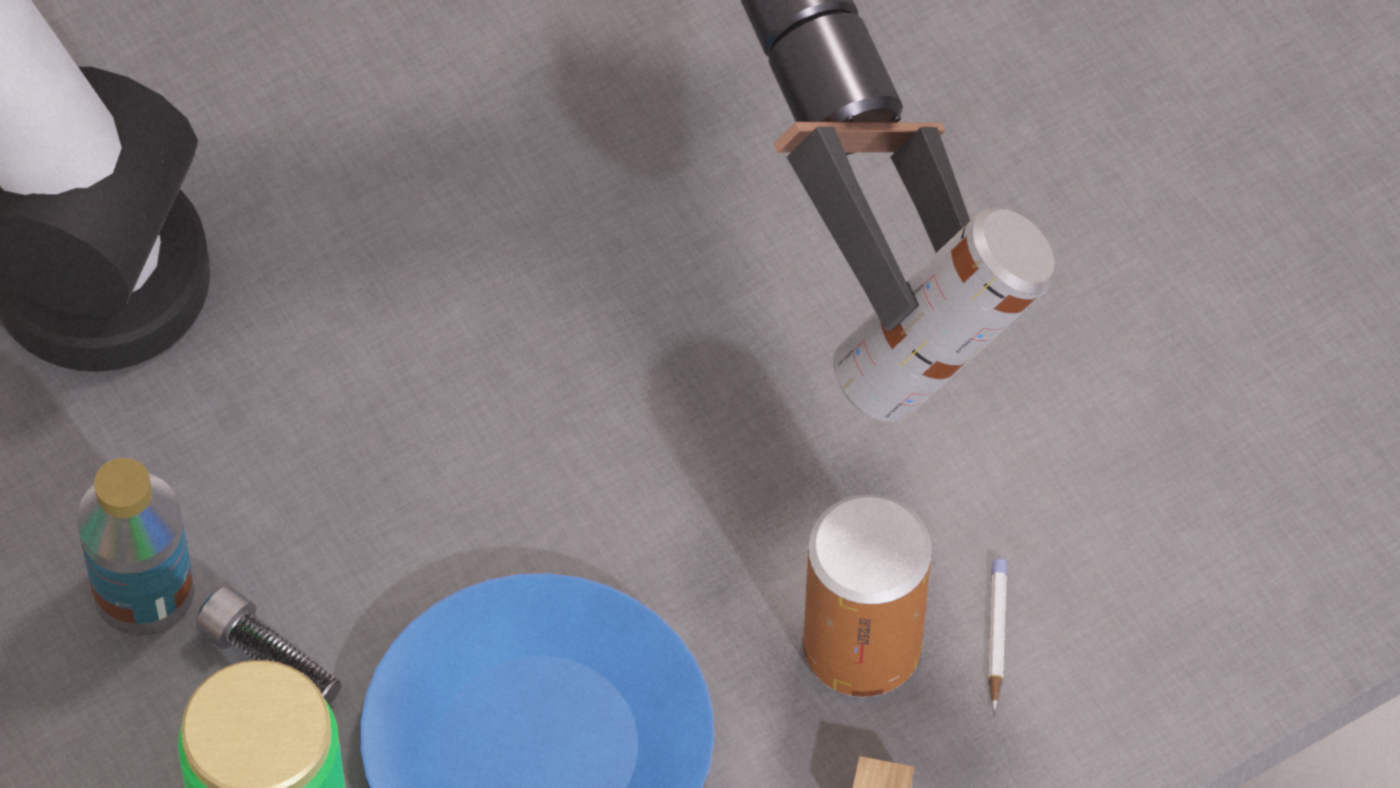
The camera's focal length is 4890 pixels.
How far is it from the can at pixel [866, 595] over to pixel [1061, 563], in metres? Somewhere around 0.19 m.
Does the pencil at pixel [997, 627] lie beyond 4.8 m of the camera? No
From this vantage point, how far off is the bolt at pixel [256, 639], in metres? 2.70 m or so.
